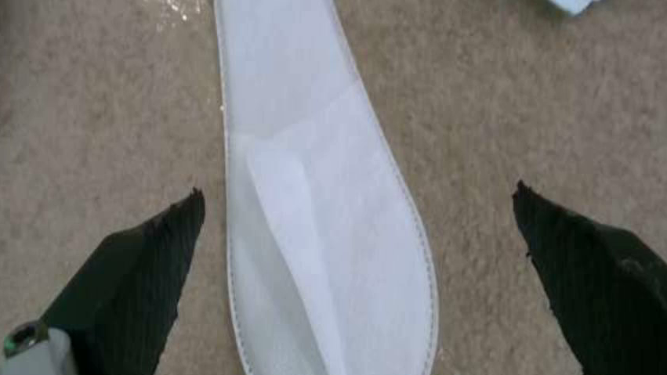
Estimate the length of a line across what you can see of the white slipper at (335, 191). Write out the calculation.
Real size ≈ 10.3 cm
Endpoints: (227, 203), (404, 185)
Size in the image = √((404 - 227)² + (203 - 185)²) = 178 px
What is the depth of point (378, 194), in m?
0.211
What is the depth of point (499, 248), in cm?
21.0
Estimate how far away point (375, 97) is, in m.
0.250
